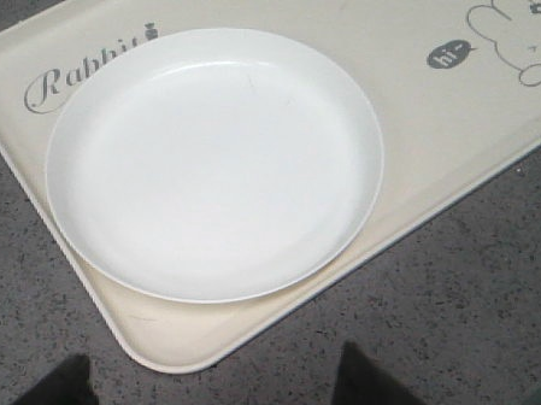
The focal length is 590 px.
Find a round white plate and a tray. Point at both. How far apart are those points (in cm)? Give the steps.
Round white plate: at (216, 157), depth ≈ 33.8 cm
Tray: at (468, 87), depth ≈ 35.0 cm
Difference across the image ≈ 15.4 cm
Depth difference = 35.0 - 33.8 = 1.2 cm
Total distance = √(difference across the image² + depth difference²) = √(15.4² + 1.2²) = 15.4 cm
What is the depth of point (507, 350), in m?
0.28
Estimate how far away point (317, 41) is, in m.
0.38
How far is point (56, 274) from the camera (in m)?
0.31
